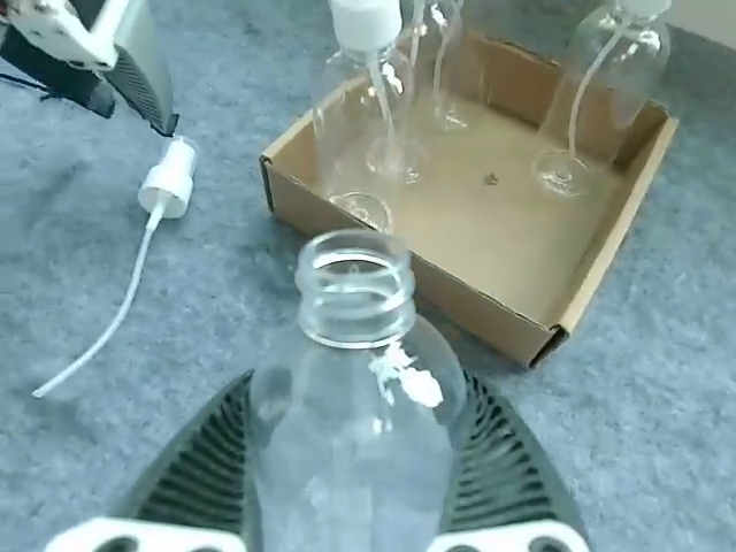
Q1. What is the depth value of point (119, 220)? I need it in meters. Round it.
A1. 0.26 m

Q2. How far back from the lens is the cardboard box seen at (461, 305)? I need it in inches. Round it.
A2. 9 in

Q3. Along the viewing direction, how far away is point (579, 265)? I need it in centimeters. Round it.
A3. 26 cm

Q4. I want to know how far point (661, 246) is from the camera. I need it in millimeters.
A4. 274 mm

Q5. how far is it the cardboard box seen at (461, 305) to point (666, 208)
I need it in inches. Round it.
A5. 6 in

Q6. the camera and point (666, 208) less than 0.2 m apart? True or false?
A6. false

